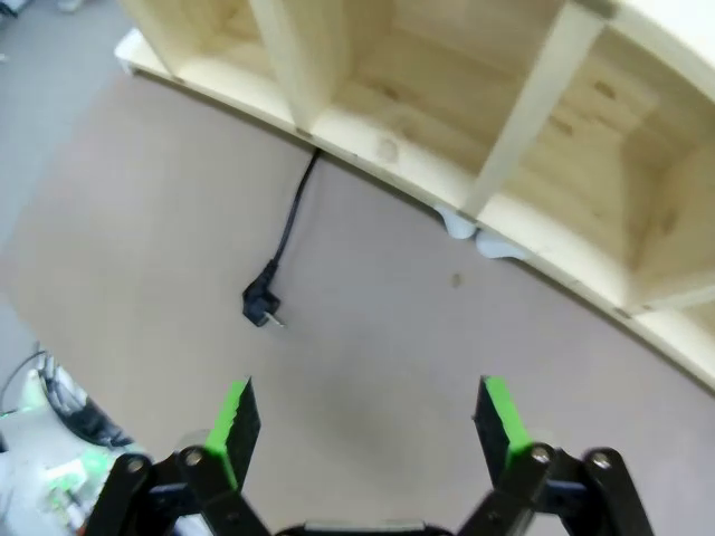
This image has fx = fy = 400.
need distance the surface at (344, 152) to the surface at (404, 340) 20.1cm.
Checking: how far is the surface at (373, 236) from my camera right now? 43.6cm.
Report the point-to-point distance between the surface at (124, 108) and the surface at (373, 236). 42.1cm.
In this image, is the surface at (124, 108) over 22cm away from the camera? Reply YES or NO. YES.
